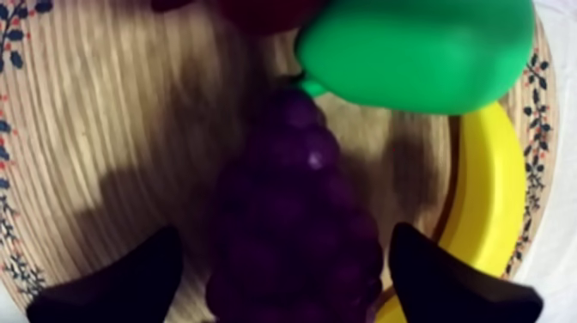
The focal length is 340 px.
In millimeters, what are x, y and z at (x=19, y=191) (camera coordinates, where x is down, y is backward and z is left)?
(12, -107, 120)

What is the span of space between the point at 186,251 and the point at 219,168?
39mm

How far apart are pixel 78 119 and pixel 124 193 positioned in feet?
0.11

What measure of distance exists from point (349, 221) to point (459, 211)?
0.216 feet

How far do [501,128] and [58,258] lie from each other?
19.8 centimetres

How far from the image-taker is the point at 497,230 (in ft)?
0.40

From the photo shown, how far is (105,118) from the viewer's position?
109 mm

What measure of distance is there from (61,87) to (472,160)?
0.543 ft

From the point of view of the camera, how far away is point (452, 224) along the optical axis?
5.46 inches

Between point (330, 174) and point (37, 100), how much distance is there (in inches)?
4.51

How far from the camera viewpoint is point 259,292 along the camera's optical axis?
91 millimetres

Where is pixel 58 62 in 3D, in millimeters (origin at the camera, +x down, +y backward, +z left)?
(-38, -98, 90)

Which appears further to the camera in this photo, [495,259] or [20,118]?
[495,259]

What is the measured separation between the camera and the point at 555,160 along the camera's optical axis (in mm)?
156

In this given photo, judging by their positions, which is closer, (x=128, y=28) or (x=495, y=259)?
(x=128, y=28)

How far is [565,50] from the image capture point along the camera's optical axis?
138 mm

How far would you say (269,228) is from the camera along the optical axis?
94 mm

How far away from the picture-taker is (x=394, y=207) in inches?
5.62

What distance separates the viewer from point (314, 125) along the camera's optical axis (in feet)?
0.33

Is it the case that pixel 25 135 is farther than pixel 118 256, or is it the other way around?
pixel 118 256

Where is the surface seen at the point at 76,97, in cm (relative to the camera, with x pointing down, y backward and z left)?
(-2.5, -10.4, 8.3)
